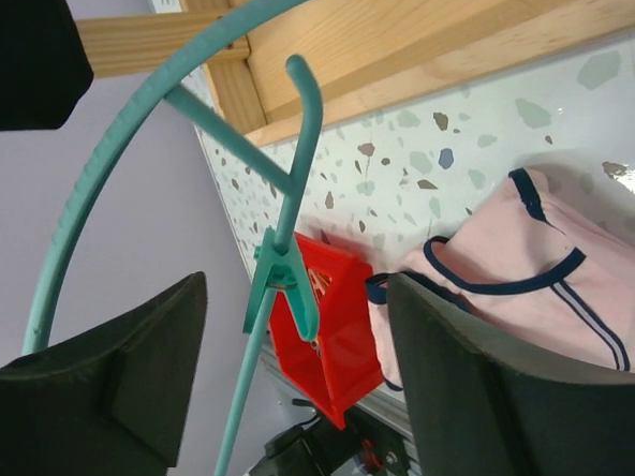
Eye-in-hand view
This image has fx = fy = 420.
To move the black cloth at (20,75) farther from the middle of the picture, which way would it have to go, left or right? Left
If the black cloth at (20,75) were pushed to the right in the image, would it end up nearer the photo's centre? Yes
